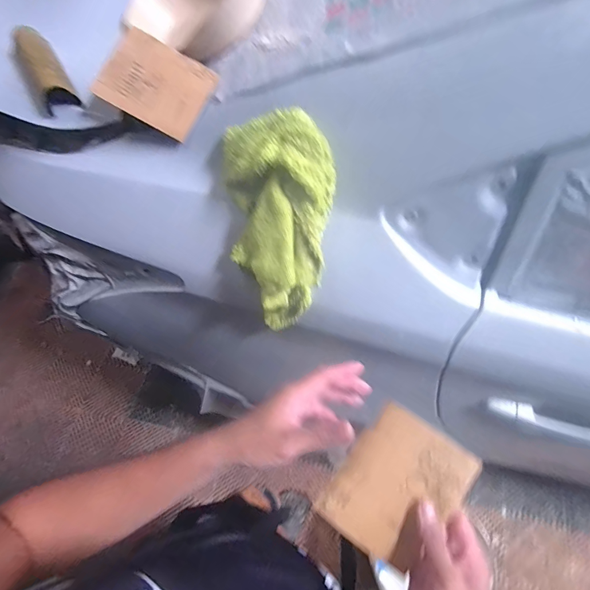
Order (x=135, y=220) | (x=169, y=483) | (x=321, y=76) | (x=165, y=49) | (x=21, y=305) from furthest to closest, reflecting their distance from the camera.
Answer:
1. (x=21, y=305)
2. (x=135, y=220)
3. (x=165, y=49)
4. (x=321, y=76)
5. (x=169, y=483)

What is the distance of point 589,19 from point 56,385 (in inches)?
67.18

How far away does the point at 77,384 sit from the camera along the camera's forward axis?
4.587 ft

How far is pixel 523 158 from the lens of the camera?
38.2cm

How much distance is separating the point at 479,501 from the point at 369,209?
1200mm

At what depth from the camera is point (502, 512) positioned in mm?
1188

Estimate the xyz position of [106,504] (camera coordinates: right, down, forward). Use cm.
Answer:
(-17.2, 19.2, 33.1)

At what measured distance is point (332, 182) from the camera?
44.0 cm

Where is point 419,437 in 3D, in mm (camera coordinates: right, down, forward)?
(130, 149, 379)

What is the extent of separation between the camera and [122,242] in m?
0.593

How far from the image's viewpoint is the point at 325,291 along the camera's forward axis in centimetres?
54.2

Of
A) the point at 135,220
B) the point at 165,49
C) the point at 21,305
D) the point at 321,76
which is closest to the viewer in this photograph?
the point at 321,76

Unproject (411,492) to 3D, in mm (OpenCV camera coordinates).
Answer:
(118, 200, 366)

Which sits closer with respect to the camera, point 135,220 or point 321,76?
point 321,76

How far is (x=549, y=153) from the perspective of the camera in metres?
0.370

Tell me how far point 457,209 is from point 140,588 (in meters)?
0.468

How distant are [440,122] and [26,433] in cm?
161.7

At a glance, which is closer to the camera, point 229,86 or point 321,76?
point 321,76

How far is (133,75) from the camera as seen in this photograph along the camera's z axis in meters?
0.491

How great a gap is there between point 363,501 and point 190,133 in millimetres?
508

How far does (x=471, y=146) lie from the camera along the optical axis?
397 millimetres

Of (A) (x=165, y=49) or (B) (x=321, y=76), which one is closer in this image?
(B) (x=321, y=76)

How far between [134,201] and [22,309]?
54.19 inches
